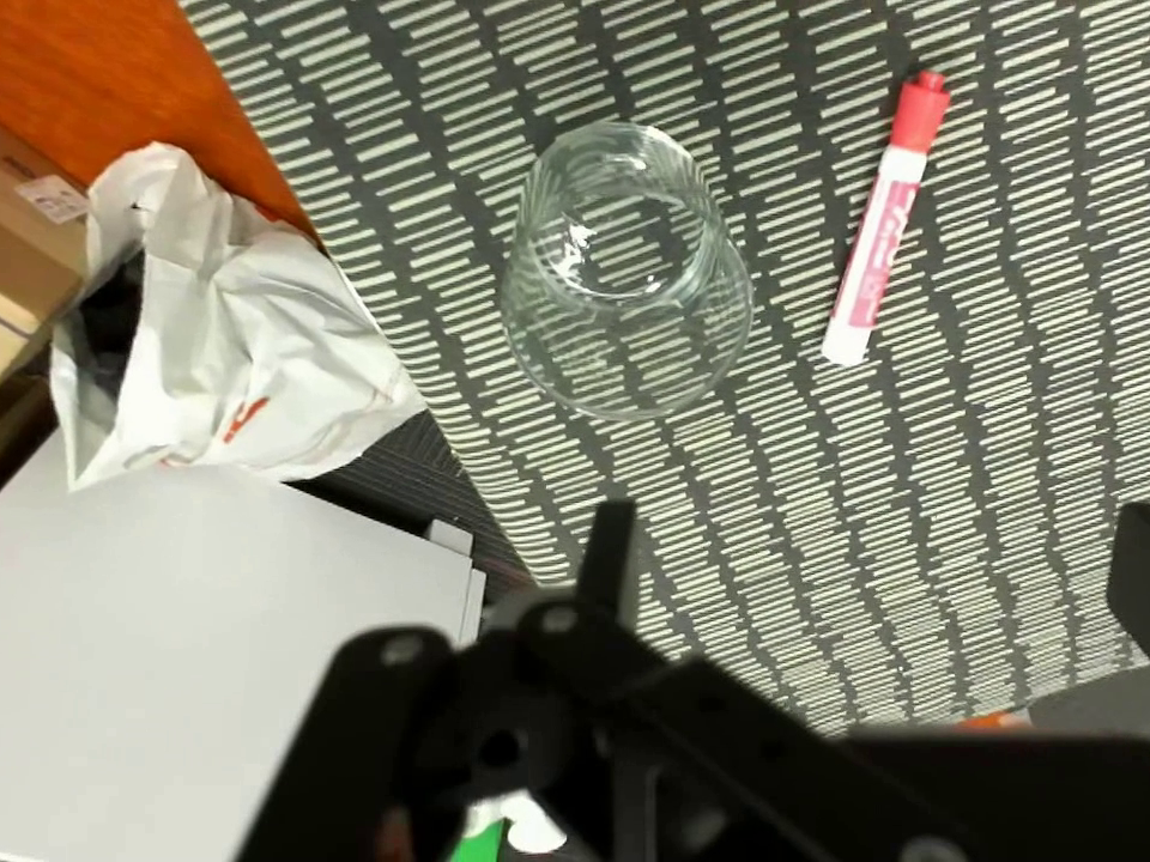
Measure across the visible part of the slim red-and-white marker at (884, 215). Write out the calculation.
True size ≈ 12.0 cm
Opposite edges: (837, 362), (931, 74)
Size in the image = √((931 - 837)² + (362 - 74)²) = 303 px
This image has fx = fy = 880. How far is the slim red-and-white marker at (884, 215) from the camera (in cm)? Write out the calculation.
Distance from the camera = focal length · true size / size in the image = 880 · 12.0 / 303 = 34.9 cm
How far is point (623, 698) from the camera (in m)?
0.093
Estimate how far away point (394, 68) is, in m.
0.311
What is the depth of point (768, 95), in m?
0.334
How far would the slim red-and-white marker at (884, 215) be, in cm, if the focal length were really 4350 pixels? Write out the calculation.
Distance from the camera = focal length · true size / size in the image = 4350 · 12.0 / 303 = 172.3 cm
